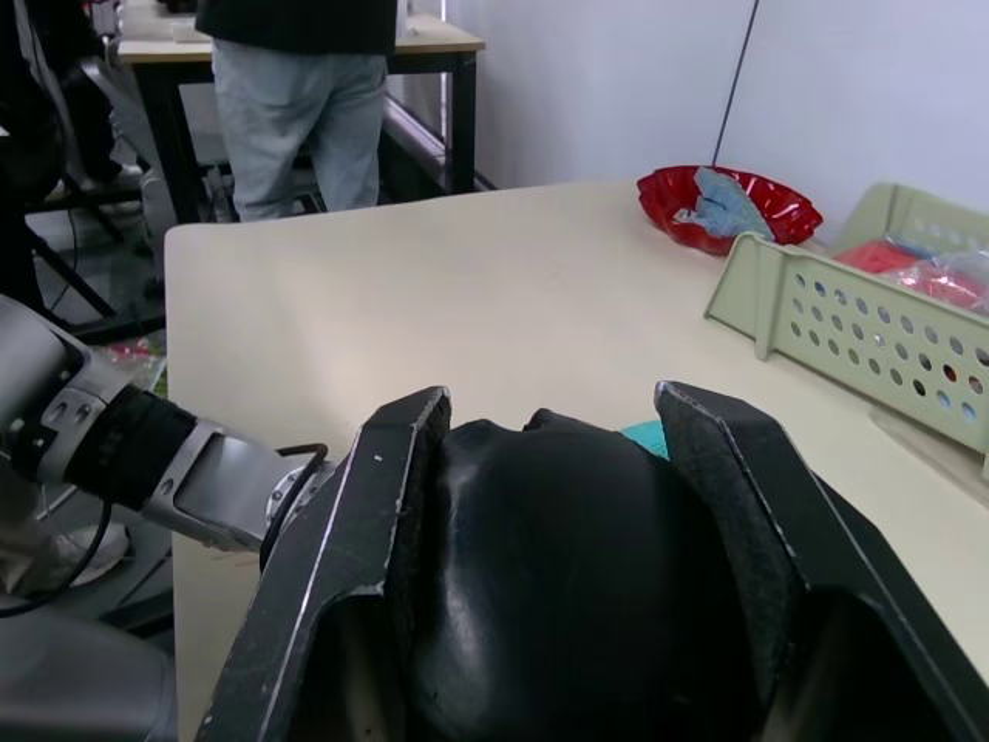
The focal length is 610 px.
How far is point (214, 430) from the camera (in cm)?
33.4
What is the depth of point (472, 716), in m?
0.061
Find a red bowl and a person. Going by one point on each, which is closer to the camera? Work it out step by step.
Red bowl: pixel (728, 211), depth: about 75.3 cm
Person: pixel (300, 79), depth: about 111.2 cm
Comparison: 75.3 < 111.2
Answer: red bowl
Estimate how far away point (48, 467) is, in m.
0.302
